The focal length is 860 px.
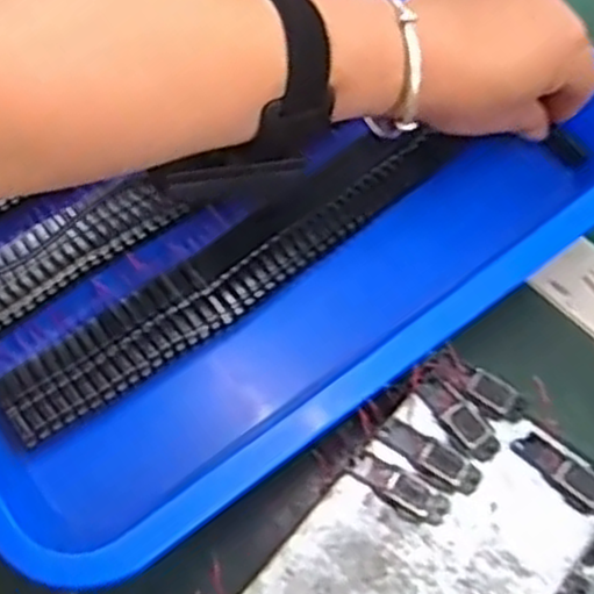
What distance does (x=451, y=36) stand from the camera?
37.0 centimetres

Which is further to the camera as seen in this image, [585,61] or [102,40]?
[585,61]

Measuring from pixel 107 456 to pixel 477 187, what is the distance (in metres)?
0.225

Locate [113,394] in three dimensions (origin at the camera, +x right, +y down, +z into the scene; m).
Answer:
(-0.081, 0.042, 0.378)

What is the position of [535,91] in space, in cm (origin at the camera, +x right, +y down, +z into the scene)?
(10.2, -9.2, 39.3)

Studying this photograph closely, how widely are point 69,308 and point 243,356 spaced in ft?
0.280

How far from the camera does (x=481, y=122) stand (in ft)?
1.306

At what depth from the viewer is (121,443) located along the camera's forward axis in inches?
15.04

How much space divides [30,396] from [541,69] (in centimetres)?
26.2

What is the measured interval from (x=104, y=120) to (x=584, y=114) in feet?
0.825

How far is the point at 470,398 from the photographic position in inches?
14.49

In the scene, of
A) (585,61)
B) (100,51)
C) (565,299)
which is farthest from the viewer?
(565,299)

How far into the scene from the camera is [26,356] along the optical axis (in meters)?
0.393

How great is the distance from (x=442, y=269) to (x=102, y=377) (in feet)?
0.557

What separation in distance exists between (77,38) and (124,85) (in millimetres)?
24

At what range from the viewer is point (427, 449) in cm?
35.5

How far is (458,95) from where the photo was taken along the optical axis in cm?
37.7

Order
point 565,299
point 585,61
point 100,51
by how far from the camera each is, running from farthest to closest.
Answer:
point 565,299, point 585,61, point 100,51

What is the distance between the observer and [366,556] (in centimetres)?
33.9

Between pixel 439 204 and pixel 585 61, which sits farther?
pixel 439 204

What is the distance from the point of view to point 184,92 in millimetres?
307

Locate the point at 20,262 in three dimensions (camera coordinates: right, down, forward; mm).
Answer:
(-136, -17, 410)

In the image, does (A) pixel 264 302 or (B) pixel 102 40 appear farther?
(A) pixel 264 302
